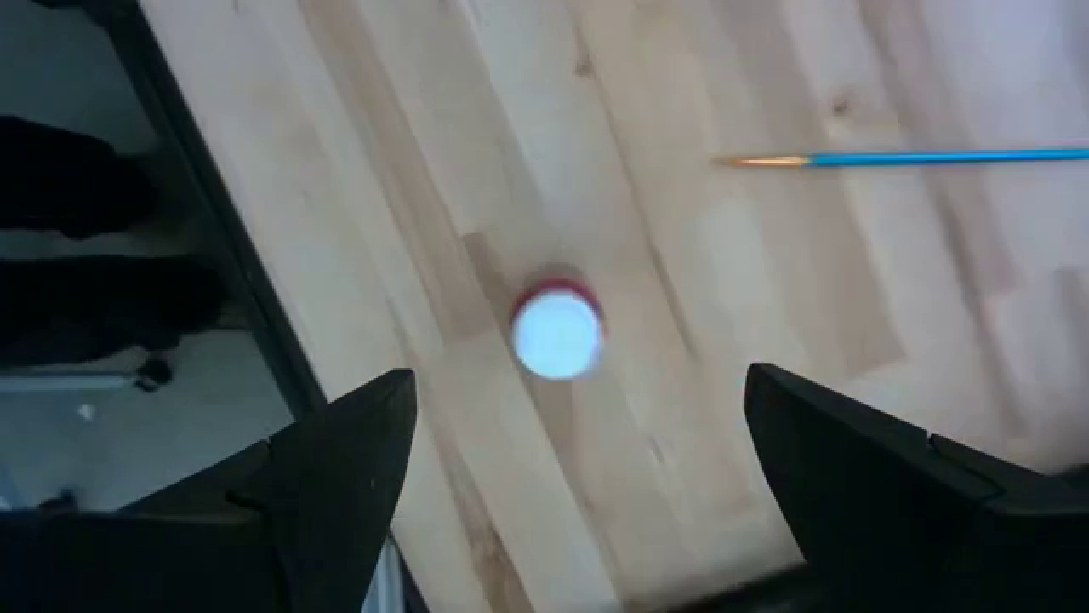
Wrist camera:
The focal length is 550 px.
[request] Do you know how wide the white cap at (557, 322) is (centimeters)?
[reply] 2.8 centimeters.
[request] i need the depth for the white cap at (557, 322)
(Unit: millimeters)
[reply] 171 millimeters.
